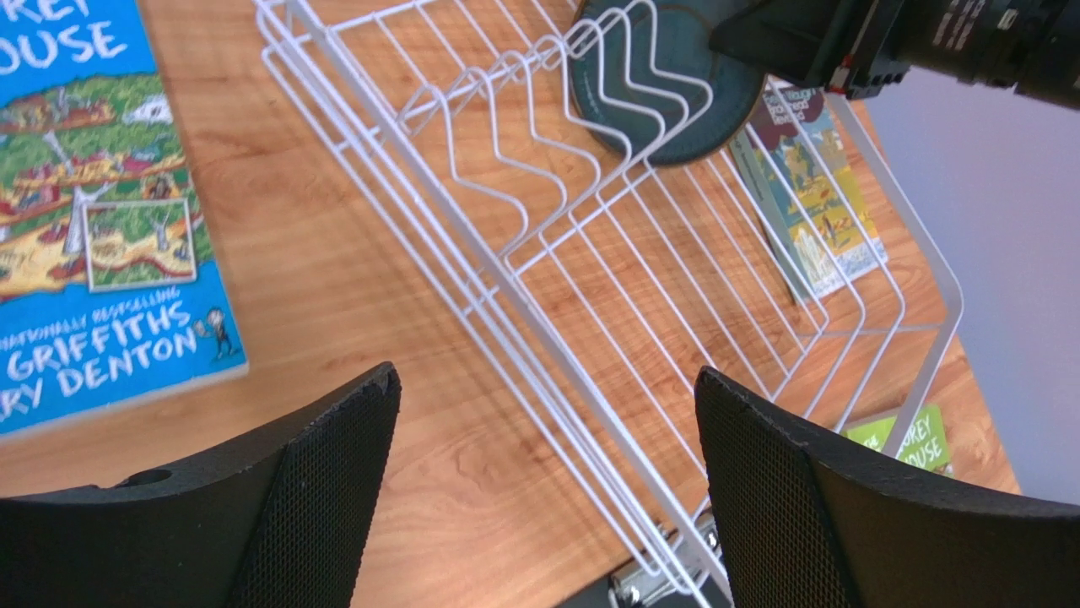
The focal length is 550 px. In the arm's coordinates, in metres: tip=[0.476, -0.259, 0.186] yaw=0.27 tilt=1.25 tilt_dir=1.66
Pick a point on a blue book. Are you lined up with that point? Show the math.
Blue book: pixel (118, 323)
Spot straight below the gripper: (397, 435)
Offset right in the picture ≈ -0.126 m
Offset up in the picture ≈ 0.035 m
Picture right, in the arm's axes = (cos(yaw), sin(yaw)) = (cos(0.27), sin(0.27)) = (0.964, 0.267)
Picture up, in the arm's axes = (-sin(yaw), cos(yaw)) = (-0.267, 0.964)
Move = offset right × picture right + offset up × picture up = -0.126 × (0.964, 0.267) + 0.035 × (-0.267, 0.964) = (-0.131, 0.000) m
Target = tip + move = (0.476, -0.259) + (-0.131, 0.000) = (0.345, -0.259) m
Distance to move = √((-0.131)² + 0.000²) = 0.131 m
Lined up (within 0.02 m)? 0.131 ≥ 0.02, so no
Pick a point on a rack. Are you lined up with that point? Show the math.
Rack: pixel (594, 258)
Spot straight below the gripper: (397, 435)
Offset right in the picture ≈ 0.125 m
Offset up in the picture ≈ 0.128 m
Picture right, in the arm's axes = (cos(yaw), sin(yaw)) = (cos(0.27), sin(0.27)) = (0.964, 0.267)
Picture up, in the arm's axes = (-sin(yaw), cos(yaw)) = (-0.267, 0.964)
Move = offset right × picture right + offset up × picture up = 0.125 × (0.964, 0.267) + 0.128 × (-0.267, 0.964) = (0.086, 0.157) m
Target = tip + move = (0.476, -0.259) + (0.086, 0.157) = (0.562, -0.102) m
Distance to move = √(0.086² + 0.157²) = 0.179 m
Lined up (within 0.02 m)? 0.179 ≥ 0.02, so no
